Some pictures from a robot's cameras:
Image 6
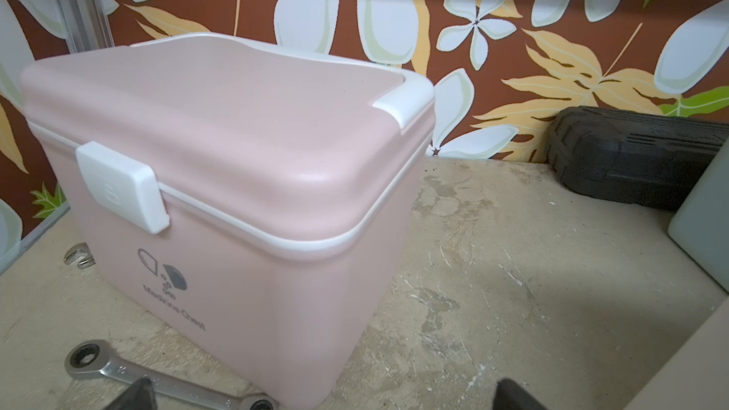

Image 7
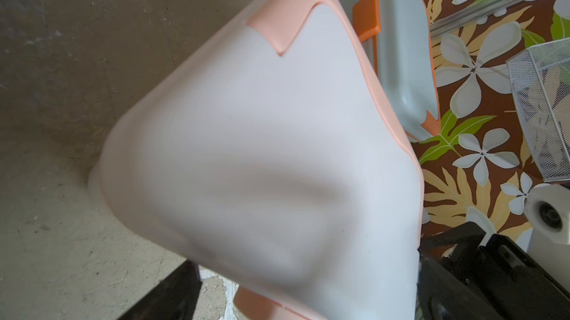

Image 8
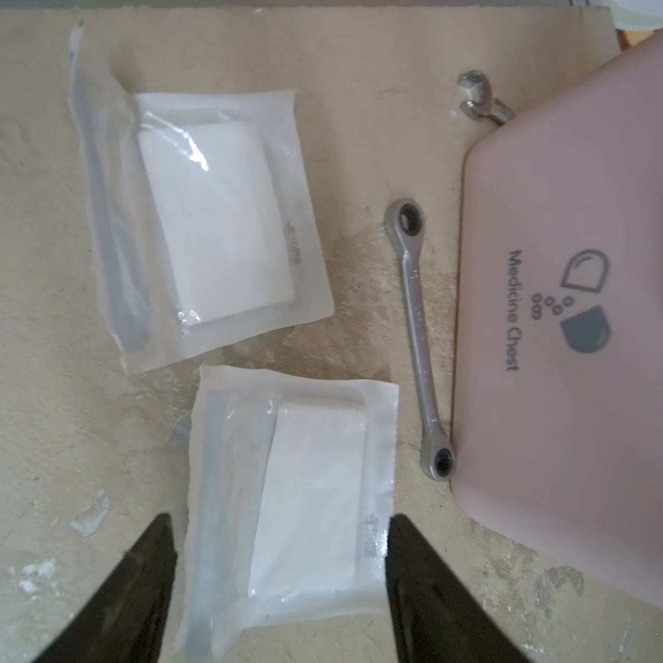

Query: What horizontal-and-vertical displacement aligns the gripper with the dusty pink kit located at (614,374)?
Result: right by 4.9 inches and up by 0.4 inches
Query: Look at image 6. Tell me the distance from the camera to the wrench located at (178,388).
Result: 8.1 inches
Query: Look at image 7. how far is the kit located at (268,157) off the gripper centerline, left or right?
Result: left by 0.6 inches
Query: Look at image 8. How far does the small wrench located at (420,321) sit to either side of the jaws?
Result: right by 2.9 inches
